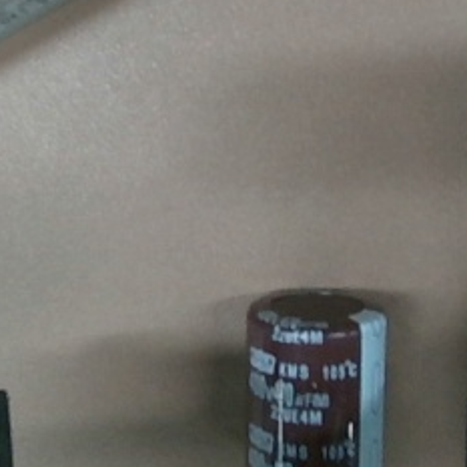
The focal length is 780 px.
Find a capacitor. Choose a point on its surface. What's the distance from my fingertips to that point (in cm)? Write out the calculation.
Where the fingertips would meet: at (238, 436), depth ≈ 16.4 cm
Capacitor: at (317, 413), depth ≈ 15.5 cm
Forward = object depth - fingertip depth = 15.5 - 16.4 = -0.9 cm
Right of the fingertips ≈ 1.6 cm
Down from the fingertips ≈ -0.8 cm
Straight-line distance = √(forward² + right² + down²) = √((-0.9)² + 1.6² + (-0.8)²) = 2.0 cm
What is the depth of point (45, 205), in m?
0.184
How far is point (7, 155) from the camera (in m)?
0.183
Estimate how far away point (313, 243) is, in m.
0.181
